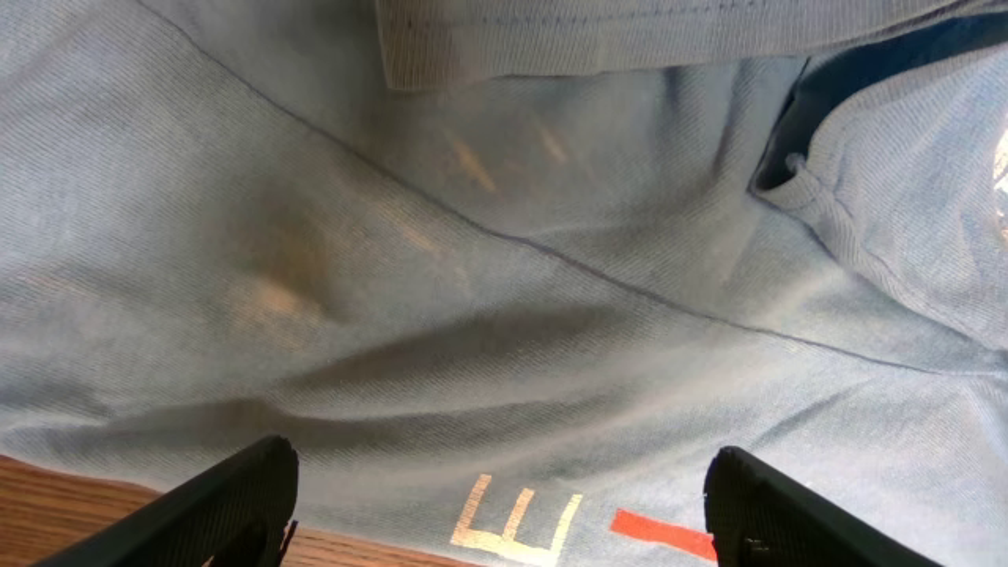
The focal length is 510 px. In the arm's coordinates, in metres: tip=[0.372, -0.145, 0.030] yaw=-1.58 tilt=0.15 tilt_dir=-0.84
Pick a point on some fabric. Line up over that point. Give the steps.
Fabric: at (470, 282)
Spot straight below the gripper: (486, 371)
Gap right in the picture ≈ -0.004 m
Gap up in the picture ≈ 0.024 m
Picture right, in the arm's axes = (cos(yaw), sin(yaw)) = (cos(-1.58), sin(-1.58)) = (-0.009, -1.000)
Picture up, in the arm's axes = (-sin(yaw), cos(yaw)) = (1.000, -0.009)
Move = gap right * picture right + gap up * picture up = -0.004 * (-0.009, -1.000) + 0.024 * (1.000, -0.009) = (0.024, 0.004) m
Target = tip + move = (0.372, -0.145) + (0.024, 0.004) = (0.396, -0.141) m
Length of the move = sqrt(0.024^2 + 0.004^2) = 0.024 m
Lined up before the move (within 0.02 m)? 0.024 >= 0.02, so no
